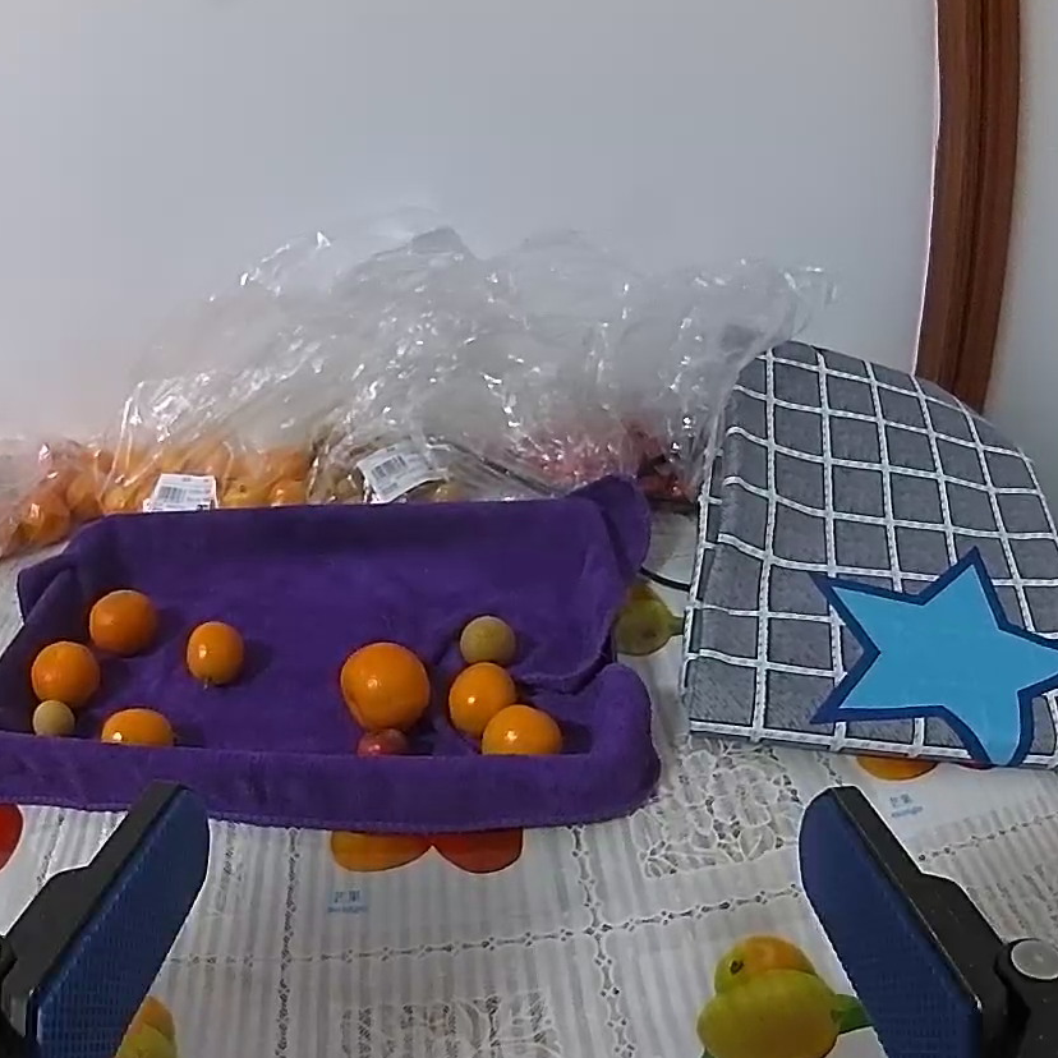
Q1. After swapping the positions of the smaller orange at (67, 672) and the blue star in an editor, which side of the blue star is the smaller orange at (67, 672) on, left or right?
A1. right

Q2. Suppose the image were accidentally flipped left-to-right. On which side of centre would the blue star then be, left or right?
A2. left

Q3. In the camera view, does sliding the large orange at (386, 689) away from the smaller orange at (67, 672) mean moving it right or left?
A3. right

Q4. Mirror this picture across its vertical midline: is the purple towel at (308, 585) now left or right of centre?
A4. right

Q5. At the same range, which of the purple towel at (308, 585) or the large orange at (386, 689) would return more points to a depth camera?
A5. the purple towel

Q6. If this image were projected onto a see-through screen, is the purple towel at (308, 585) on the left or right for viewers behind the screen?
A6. right

